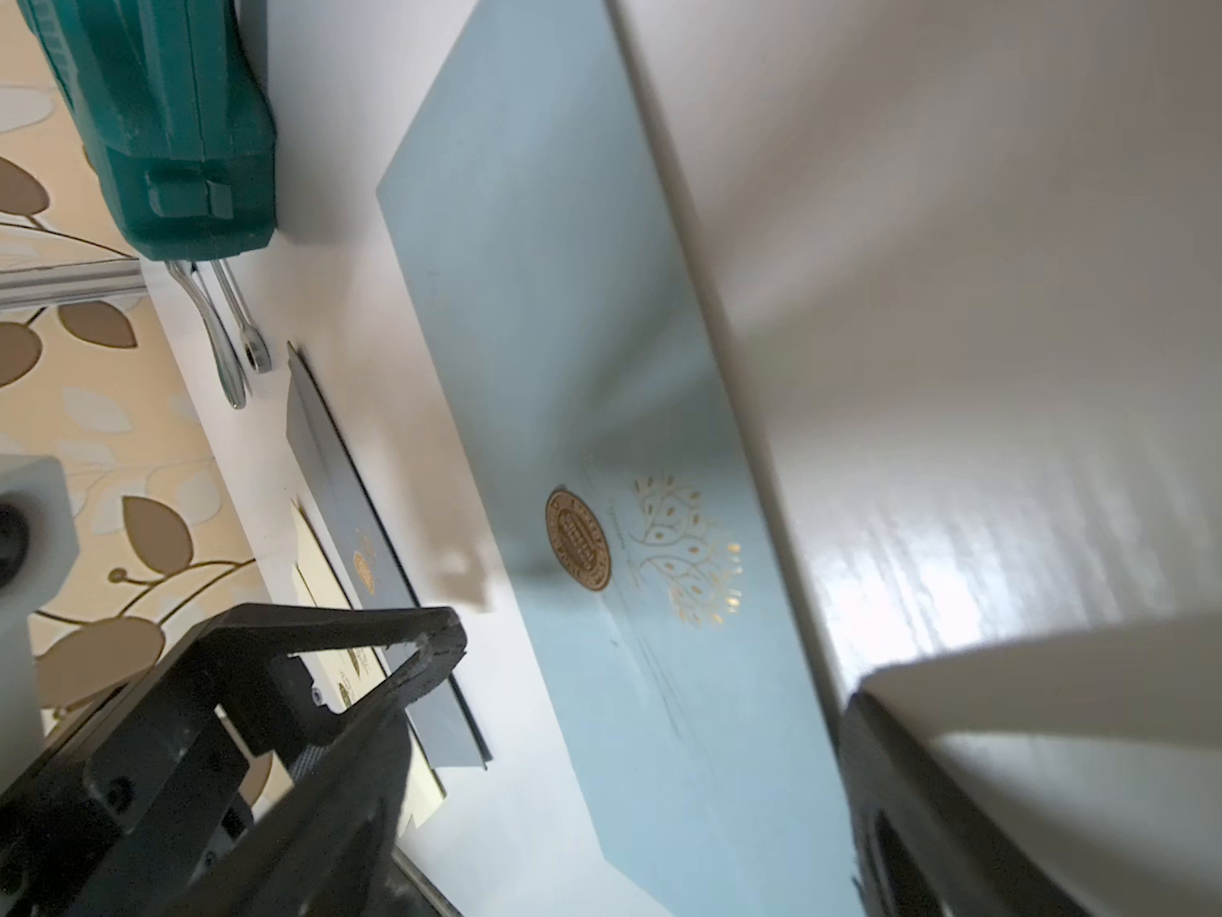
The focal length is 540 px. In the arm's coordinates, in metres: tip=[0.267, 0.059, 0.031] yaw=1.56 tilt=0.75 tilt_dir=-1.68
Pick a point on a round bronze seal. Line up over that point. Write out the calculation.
Round bronze seal: at (575, 534)
Where the gripper would land: (722, 631)
Gap right in the picture: about -0.047 m
Gap up in the picture: about 0.001 m
Picture right, in the arm's axes = (cos(yaw), sin(yaw)) = (cos(1.56), sin(1.56)) = (0.011, 1.000)
Picture up, in the arm's axes = (-sin(yaw), cos(yaw)) = (-1.000, 0.011)
Move = gap right * picture right + gap up * picture up = -0.047 * (0.011, 1.000) + 0.001 * (-1.000, 0.011) = (-0.002, -0.047) m
Target = tip + move = (0.267, 0.059) + (-0.002, -0.047) = (0.265, 0.012) m
Distance to move = sqrt((-0.002)^2 + (-0.047)^2) = 0.047 m
Lined up to begin with (within 0.02 m)? 0.047 >= 0.02, so no
